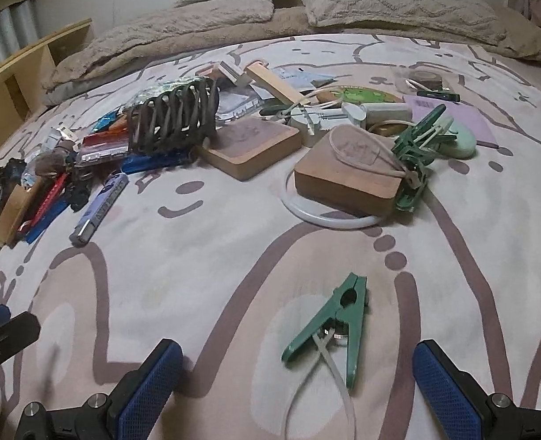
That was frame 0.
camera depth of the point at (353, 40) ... 51.8 cm.
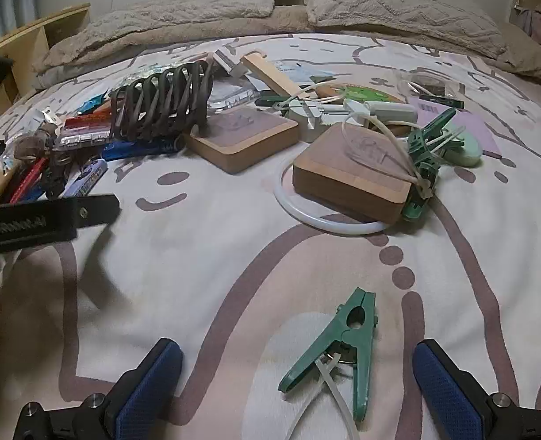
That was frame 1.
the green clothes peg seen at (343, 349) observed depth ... 8.8 cm.
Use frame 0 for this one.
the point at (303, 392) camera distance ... 9.2 cm.
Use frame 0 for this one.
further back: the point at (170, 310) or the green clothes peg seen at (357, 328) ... The point at (170, 310).
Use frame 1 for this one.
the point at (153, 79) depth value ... 19.5 cm.
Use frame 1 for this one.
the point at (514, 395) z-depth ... 6.0 cm.
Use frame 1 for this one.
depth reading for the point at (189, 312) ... 10.7 cm.
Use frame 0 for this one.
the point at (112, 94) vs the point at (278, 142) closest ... The point at (278, 142).
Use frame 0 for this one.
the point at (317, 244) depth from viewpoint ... 14.4 cm.
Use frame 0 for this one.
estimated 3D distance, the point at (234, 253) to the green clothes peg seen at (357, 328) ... 7.8 cm.
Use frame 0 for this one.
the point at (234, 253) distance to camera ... 14.9 cm.
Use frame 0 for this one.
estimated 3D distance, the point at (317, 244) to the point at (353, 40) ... 59.6 cm.
